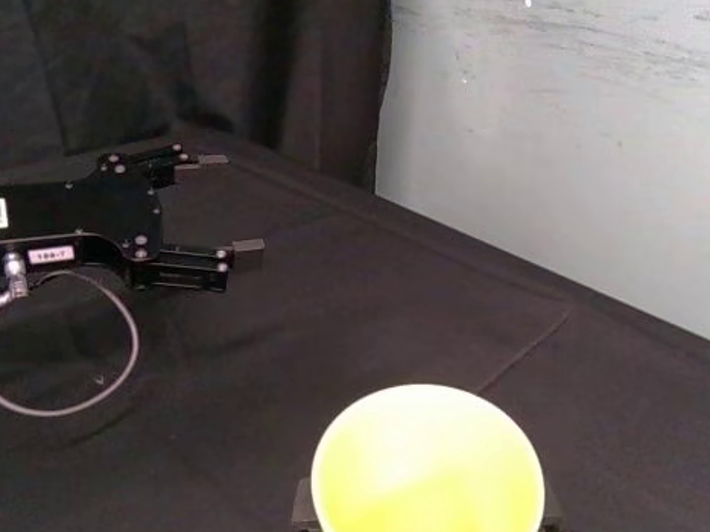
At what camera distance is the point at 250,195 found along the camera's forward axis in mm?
666

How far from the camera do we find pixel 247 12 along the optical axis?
30.87 inches

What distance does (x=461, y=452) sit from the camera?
0.168 m

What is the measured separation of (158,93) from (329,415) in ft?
1.928

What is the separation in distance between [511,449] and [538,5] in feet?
2.368

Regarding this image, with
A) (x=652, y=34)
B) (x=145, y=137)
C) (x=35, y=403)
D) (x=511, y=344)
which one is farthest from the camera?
(x=145, y=137)

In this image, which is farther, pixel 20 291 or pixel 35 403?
pixel 35 403

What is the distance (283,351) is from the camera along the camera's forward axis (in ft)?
1.406

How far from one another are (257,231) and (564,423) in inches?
13.51

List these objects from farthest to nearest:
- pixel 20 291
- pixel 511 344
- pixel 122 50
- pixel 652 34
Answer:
pixel 122 50 > pixel 652 34 > pixel 511 344 > pixel 20 291

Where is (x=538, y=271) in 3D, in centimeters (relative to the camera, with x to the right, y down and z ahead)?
(16.7, 0.5, 53.5)

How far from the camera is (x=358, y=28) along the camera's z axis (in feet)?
2.595

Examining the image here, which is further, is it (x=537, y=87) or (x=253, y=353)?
(x=537, y=87)

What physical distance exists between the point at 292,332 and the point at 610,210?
499 mm

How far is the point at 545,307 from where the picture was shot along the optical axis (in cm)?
48.4

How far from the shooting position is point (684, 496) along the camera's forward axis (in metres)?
0.321

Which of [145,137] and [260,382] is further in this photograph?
[145,137]

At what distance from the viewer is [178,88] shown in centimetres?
81.8

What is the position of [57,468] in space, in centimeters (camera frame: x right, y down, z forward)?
(-16.6, 11.4, 33.3)

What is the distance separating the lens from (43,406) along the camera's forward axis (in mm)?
376

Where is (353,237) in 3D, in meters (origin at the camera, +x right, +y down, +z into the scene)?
(-0.001, -0.027, 0.585)

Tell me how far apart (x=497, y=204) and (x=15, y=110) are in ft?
2.062

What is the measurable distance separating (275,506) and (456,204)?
70.3 cm
